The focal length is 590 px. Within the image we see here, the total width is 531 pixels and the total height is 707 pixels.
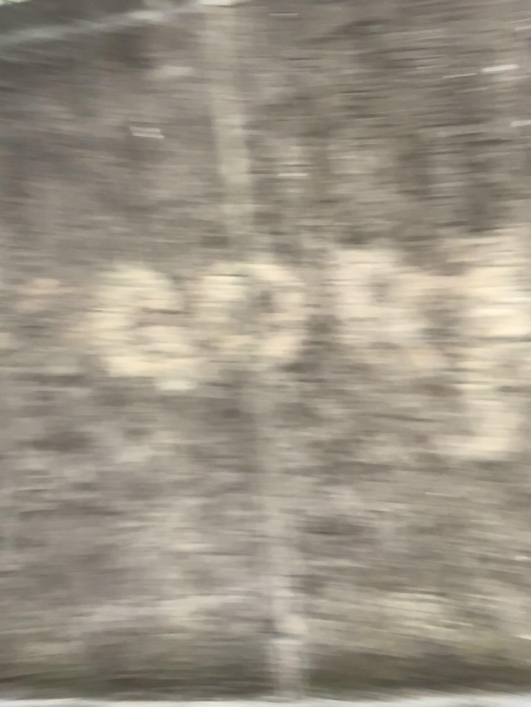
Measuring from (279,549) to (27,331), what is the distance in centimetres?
113

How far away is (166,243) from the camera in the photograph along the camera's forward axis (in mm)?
1996

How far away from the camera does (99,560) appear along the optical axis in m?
2.03

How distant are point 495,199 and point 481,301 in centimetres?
34

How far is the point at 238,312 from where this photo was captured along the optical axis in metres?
1.98

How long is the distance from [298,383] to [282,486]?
0.35m

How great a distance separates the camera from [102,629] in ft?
6.66

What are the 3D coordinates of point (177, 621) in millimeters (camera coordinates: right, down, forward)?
(-304, 916, 2012)

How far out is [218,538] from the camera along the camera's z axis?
2.00 m

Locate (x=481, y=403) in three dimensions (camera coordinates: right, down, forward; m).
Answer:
(0.71, 0.17, 1.96)

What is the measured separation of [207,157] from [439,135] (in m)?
0.77

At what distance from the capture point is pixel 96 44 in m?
1.99

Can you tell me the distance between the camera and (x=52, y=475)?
2.04 metres

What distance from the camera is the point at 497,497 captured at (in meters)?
1.96

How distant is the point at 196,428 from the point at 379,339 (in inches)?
26.7

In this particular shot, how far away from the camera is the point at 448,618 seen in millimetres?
1968

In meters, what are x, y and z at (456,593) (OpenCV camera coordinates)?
(0.63, 0.80, 1.97)

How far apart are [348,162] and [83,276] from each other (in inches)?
38.2
